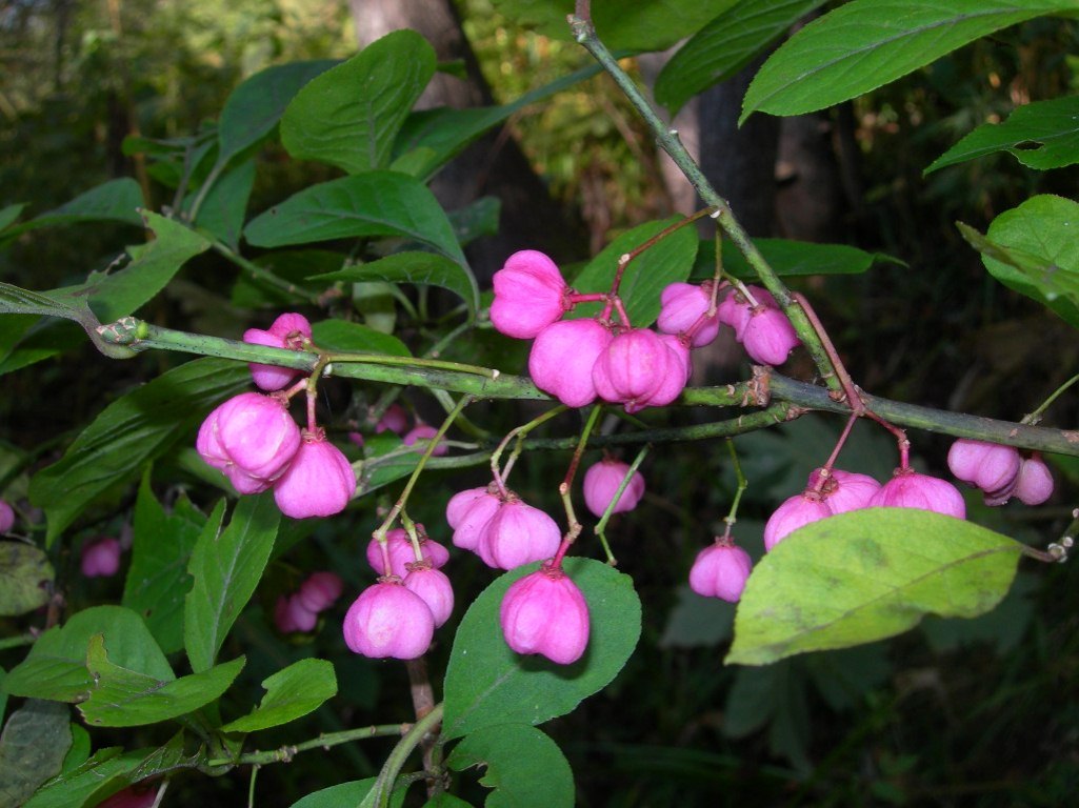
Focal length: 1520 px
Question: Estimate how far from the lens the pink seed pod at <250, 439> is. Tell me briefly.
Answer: It's roughly 8.3 inches from the lens.

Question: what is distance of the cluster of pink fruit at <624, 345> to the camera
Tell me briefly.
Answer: It's about 8.3 inches away.

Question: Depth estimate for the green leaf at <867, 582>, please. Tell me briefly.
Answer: Approximately 7.1 inches.

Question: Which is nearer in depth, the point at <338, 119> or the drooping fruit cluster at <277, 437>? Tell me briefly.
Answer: The drooping fruit cluster at <277, 437> is closest.

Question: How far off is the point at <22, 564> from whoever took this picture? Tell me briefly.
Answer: 11.3 inches.

